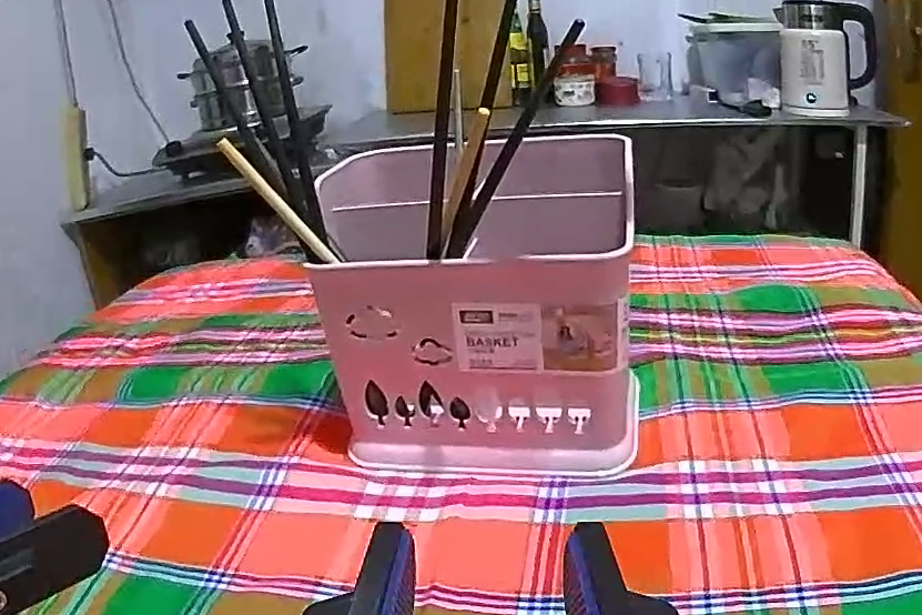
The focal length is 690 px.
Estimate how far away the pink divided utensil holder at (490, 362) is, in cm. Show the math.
True span ≈ 13.7 cm
Opposite edges: (317, 309), (626, 304)
Span in pixels = √((626 - 317)² + (309 - 304)²) = 309 px
Depth = focal length × true span / span in pixels = 690 × 13.7 / 309 = 30.6 cm
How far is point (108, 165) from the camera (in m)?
1.458
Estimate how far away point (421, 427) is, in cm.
32.9
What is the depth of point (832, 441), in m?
0.303
